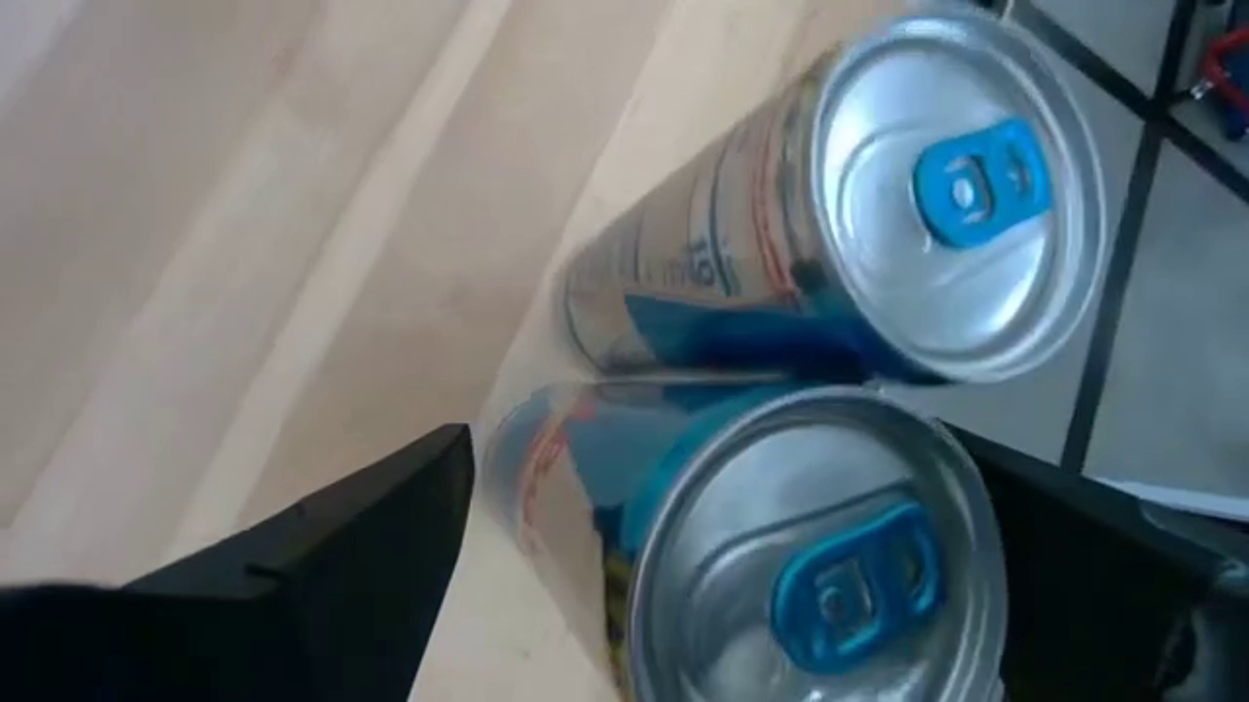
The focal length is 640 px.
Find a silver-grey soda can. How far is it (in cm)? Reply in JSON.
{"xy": [869, 240], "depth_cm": 8.7}
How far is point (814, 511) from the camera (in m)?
0.084
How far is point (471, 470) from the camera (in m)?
0.109
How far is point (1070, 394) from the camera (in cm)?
147.0
